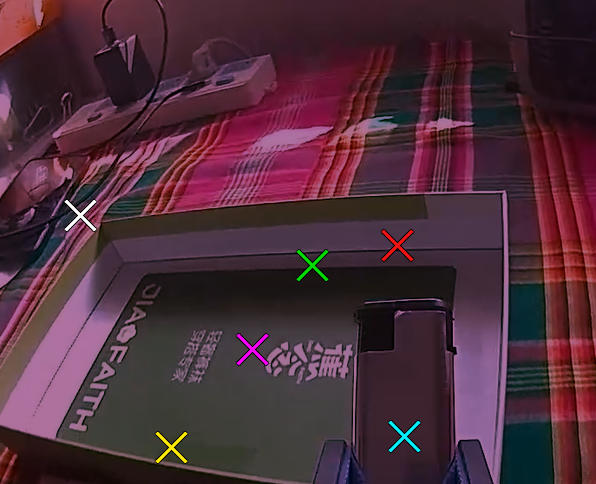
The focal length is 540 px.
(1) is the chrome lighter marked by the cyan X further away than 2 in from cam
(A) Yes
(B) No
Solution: A
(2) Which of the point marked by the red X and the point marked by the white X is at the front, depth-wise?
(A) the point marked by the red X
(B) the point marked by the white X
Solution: A
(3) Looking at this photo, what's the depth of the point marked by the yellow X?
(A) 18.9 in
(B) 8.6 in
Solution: B
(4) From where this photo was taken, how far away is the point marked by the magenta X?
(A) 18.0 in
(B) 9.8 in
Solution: B
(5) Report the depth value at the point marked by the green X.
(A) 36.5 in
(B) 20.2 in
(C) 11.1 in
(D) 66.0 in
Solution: C
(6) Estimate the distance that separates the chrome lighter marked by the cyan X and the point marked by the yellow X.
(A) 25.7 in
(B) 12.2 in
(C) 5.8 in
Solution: C
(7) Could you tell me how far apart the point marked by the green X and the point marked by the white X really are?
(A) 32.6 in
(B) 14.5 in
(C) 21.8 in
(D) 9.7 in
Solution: D
